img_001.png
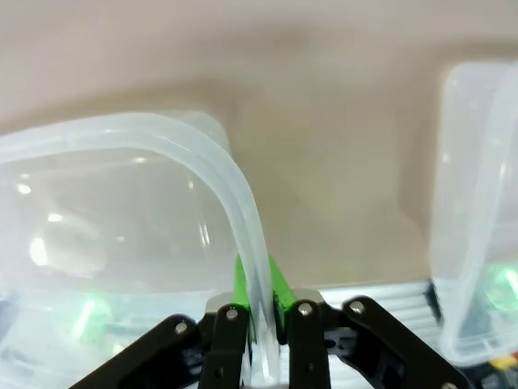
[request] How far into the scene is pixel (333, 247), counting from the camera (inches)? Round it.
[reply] 10 inches or so.
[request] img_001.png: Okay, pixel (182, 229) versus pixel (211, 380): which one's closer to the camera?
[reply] Pixel (211, 380) is closest.
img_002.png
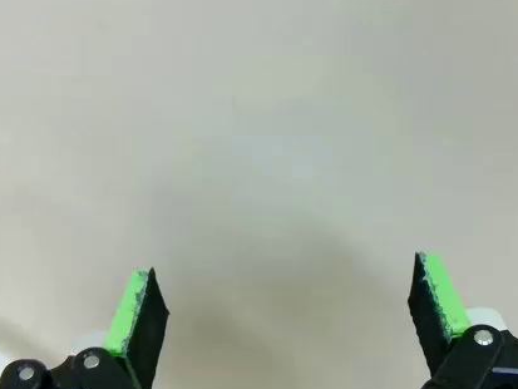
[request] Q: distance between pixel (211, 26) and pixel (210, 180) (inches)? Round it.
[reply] Around 3 inches, point to point.
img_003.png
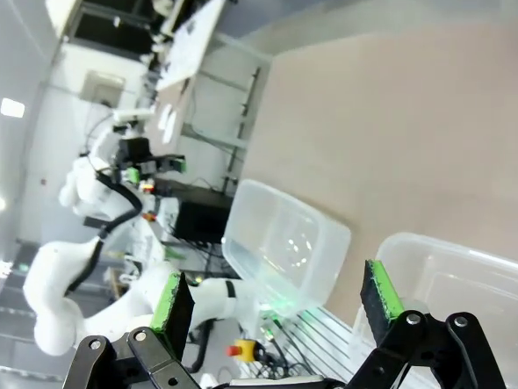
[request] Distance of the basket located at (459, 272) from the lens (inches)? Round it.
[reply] About 15 inches.
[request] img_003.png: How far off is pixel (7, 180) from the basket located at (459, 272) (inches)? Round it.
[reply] About 176 inches, straight-line.
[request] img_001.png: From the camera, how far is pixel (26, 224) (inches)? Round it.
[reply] It's 9 inches away.
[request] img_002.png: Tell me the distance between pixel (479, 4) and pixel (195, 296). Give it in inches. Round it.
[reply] I get 10 inches.
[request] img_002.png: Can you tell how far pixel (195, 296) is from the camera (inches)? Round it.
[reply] 9 inches, roughly.
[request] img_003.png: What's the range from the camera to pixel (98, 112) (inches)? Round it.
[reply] It's about 165 inches away.
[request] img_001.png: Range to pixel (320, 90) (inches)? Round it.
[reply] Estimated at 8 inches.
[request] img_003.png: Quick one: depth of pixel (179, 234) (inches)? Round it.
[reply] Around 70 inches.
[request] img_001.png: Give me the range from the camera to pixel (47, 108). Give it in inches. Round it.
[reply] Estimated at 8 inches.
